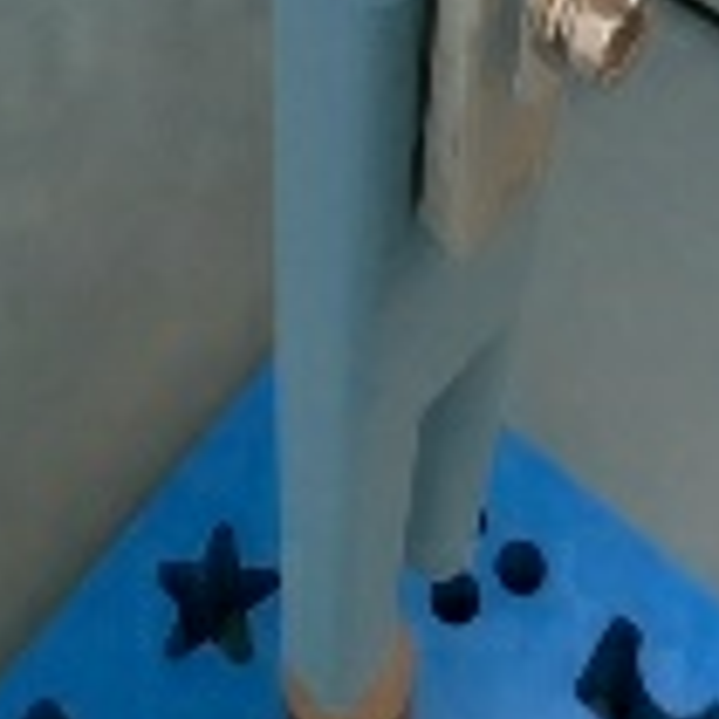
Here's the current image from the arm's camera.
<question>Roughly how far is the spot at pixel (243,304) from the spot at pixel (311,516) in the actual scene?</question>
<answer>283 mm</answer>
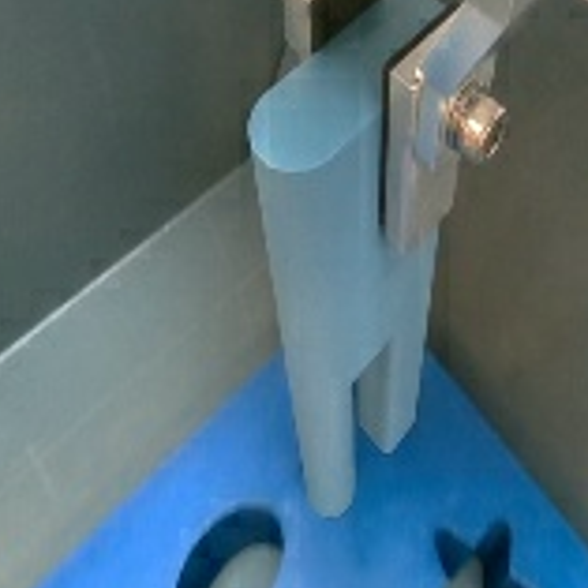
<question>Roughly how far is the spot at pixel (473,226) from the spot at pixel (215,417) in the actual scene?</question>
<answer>144 mm</answer>
